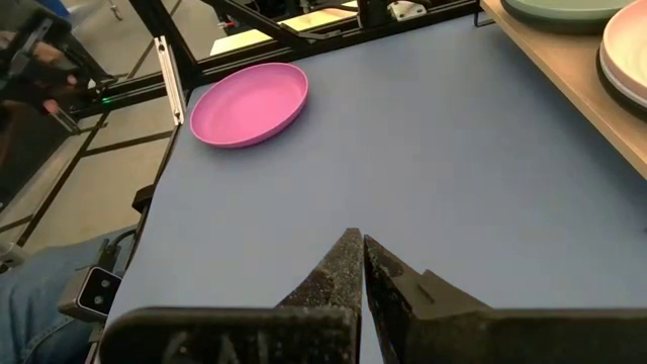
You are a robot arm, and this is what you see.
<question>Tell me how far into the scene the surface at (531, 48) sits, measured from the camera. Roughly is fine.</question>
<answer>37 cm</answer>
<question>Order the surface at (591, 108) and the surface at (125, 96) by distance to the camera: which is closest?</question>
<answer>The surface at (591, 108)</answer>
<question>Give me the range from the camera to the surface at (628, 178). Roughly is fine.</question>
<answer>30 cm</answer>
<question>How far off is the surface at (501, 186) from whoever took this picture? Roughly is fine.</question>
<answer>33 cm</answer>
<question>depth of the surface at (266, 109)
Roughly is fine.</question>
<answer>51 cm</answer>
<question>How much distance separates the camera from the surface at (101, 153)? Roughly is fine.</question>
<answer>224 cm</answer>
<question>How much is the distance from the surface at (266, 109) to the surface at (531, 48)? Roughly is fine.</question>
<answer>36 cm</answer>
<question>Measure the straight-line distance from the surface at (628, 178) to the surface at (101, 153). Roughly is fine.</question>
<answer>267 cm</answer>
